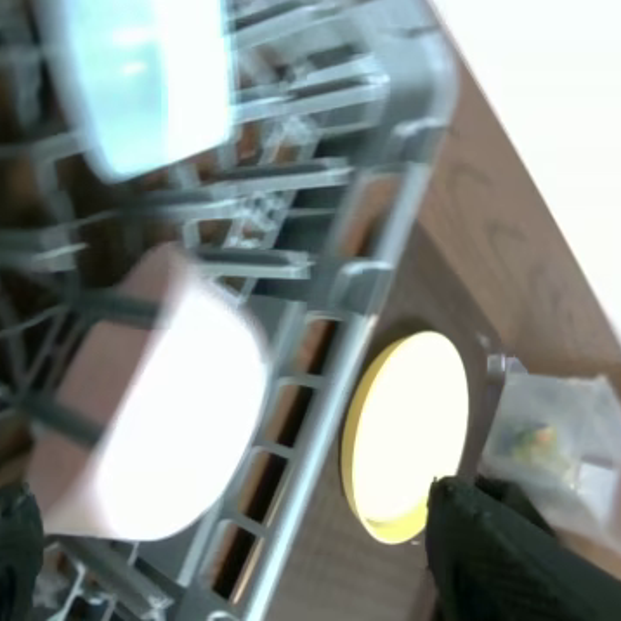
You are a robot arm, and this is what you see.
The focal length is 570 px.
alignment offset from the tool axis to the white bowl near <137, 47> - Left: 1.1 inches and up: 2.7 inches.
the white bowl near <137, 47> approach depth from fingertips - 5.1 inches.
